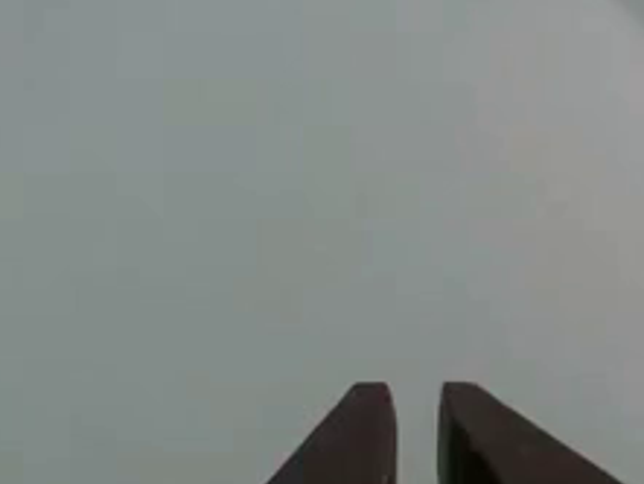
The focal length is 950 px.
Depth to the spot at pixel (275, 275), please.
Close to 7.7 in.

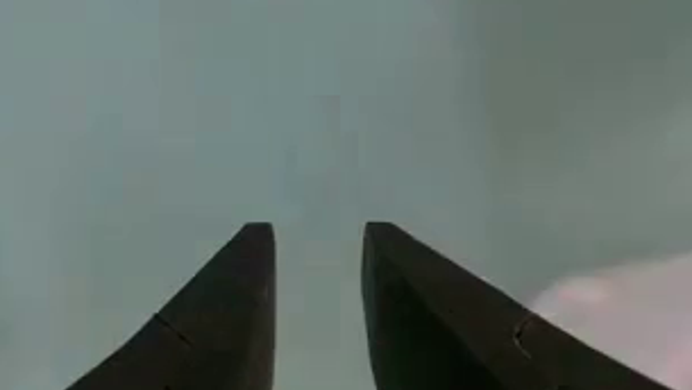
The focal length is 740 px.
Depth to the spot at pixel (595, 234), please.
Close to 8.5 in.

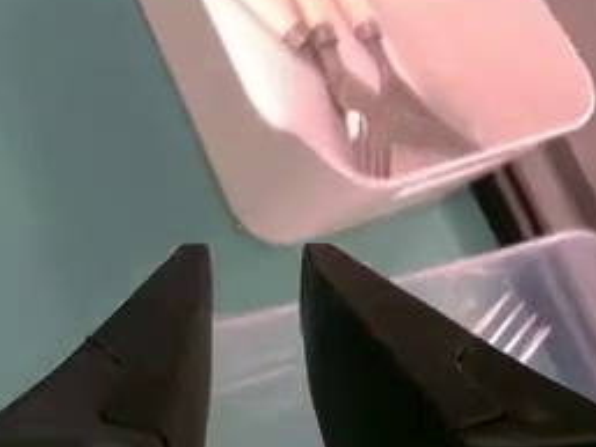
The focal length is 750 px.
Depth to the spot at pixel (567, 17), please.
Close to 75.0 in.

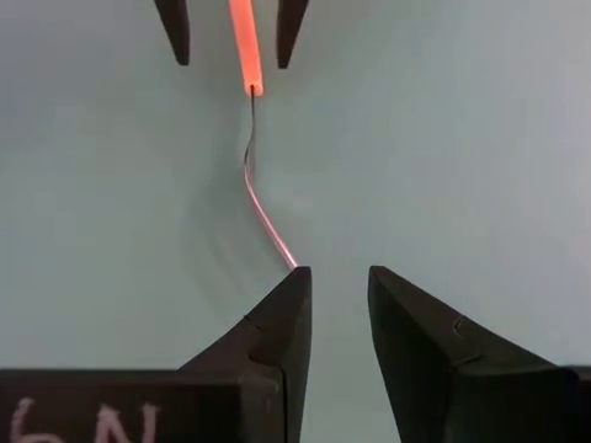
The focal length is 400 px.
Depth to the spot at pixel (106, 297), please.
Close to 6.7 in.

